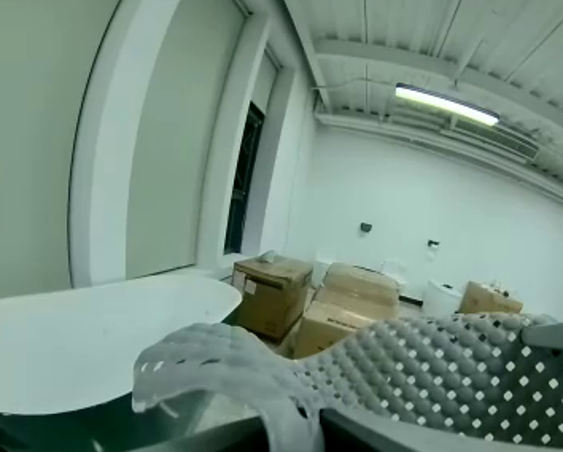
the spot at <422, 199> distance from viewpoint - 323 centimetres
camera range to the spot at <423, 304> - 296 centimetres
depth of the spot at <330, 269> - 163 centimetres
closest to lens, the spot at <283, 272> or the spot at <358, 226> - The spot at <283, 272>
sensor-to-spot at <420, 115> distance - 295 centimetres
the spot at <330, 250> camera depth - 360 centimetres
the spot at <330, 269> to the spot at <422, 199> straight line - 244 centimetres
